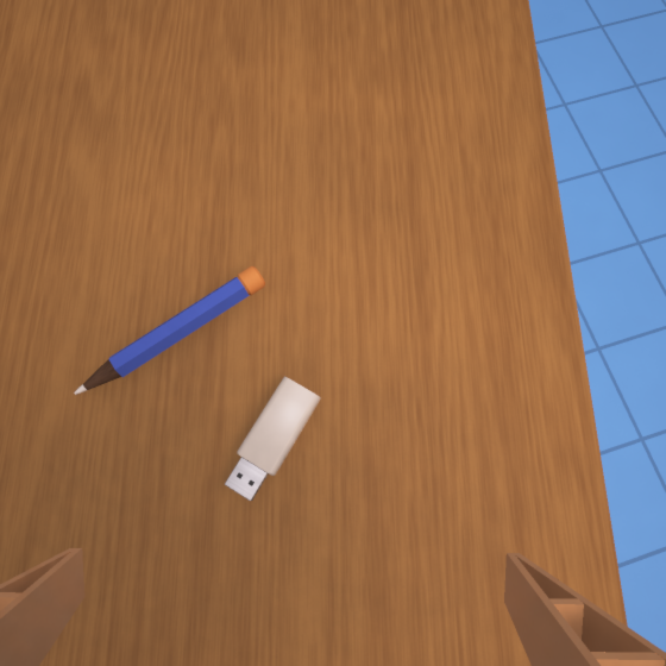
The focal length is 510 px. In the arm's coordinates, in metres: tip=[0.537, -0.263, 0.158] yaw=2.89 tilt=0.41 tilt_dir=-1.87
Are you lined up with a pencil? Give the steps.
Pencil: at (176, 328)
Going straight down, the gripper lands at: (306, 540)
Offset right in the picture ≈ -0.054 m
Offset up in the picture ≈ 0.081 m
Picture right, in the arm's axes = (cos(yaw), sin(yaw)) = (cos(2.89), sin(2.89)) = (-0.969, 0.249)
Picture up, in the arm's axes = (-sin(yaw), cos(yaw)) = (-0.249, -0.969)
Move = offset right · picture right + offset up · picture up = -0.054 · (-0.969, 0.249) + 0.081 · (-0.249, -0.969) = (0.032, -0.092) m
Goal = tip + move = (0.537, -0.263) + (0.032, -0.092) = (0.569, -0.355) m
Length of the move = √(0.032² + (-0.092)²) = 0.097 m
Lined up (within 0.02 m)? 0.097 ≥ 0.02, so no
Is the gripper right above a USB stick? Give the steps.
USB stick: at (271, 437)
Going straight down, the gripper lands at: (306, 540)
Offset right in the picture ≈ -0.014 m
Offset up in the picture ≈ 0.038 m
Picture right, in the arm's axes = (cos(yaw), sin(yaw)) = (cos(2.89), sin(2.89)) = (-0.969, 0.249)
Picture up, in the arm's axes = (-sin(yaw), cos(yaw)) = (-0.249, -0.969)
Move = offset right · picture right + offset up · picture up = -0.014 · (-0.969, 0.249) + 0.038 · (-0.249, -0.969) = (0.004, -0.040) m
Goal = tip + move = (0.537, -0.263) + (0.004, -0.040) = (0.541, -0.303) m
Length of the move = √(0.004² + (-0.040)²) = 0.040 m
Lined up (within 0.02 m)? 0.040 ≥ 0.02, so no
